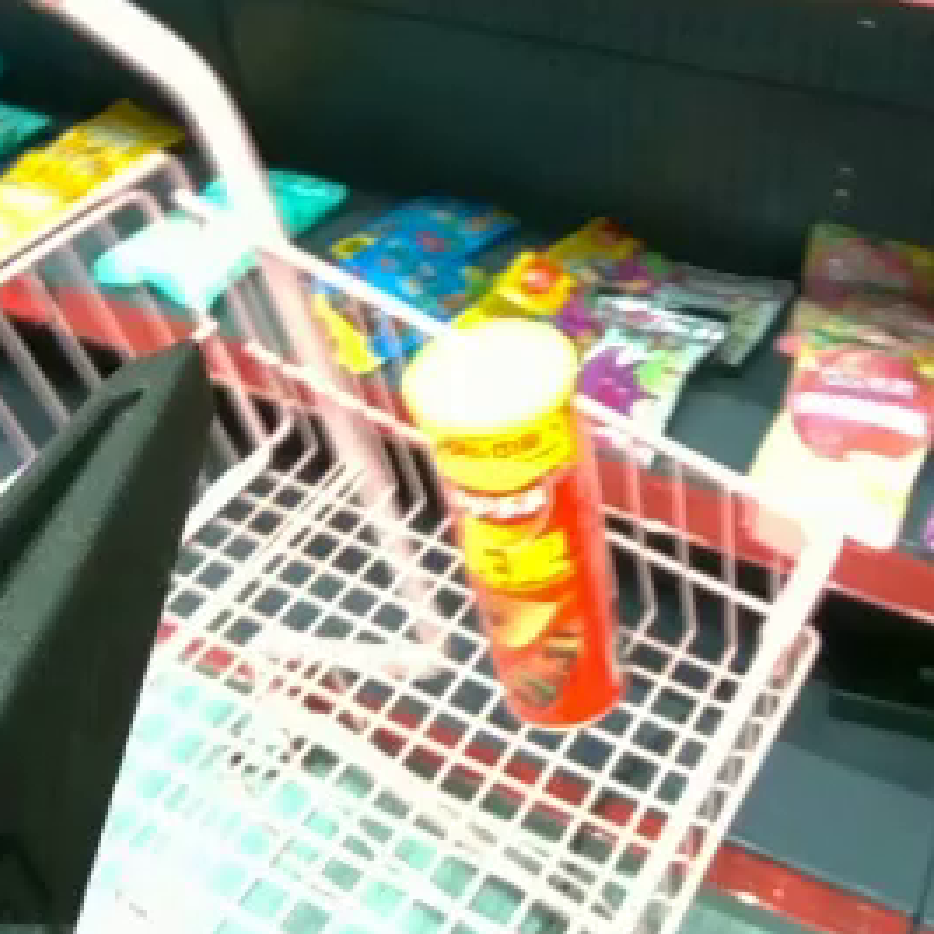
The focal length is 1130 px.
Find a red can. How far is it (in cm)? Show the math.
Pixel: (522, 547)
Edge pixels: (455, 530), (600, 509)
Apparent size = √((600 − 455)² + (530 − 509)²) = 147 px
Actual size ≈ 6.2 cm
Distance = focal length × actual size ÷ apparent size = 1130 × 6.2 ÷ 147 = 47.7 cm
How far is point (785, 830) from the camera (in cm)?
100.5
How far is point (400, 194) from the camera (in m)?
1.08
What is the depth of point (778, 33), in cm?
84.9
